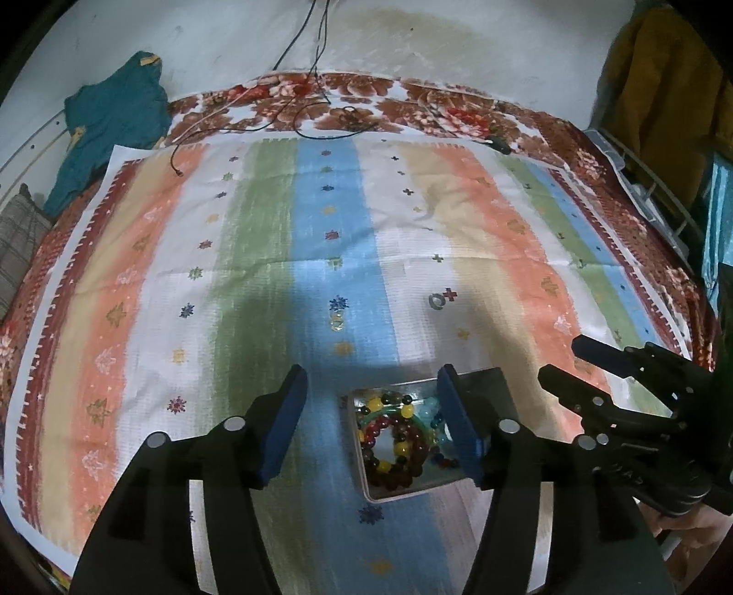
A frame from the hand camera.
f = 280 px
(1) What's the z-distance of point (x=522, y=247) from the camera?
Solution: 42.9cm
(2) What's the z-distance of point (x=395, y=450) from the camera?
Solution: 23.8cm
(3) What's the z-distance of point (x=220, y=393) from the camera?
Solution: 24.2cm
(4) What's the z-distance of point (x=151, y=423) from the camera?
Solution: 20.6cm
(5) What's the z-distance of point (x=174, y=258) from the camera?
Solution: 32.5cm
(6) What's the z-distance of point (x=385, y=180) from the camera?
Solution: 47.9cm
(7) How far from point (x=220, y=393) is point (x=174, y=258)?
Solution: 21.7cm
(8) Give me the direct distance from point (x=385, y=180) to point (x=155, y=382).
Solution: 47.5cm
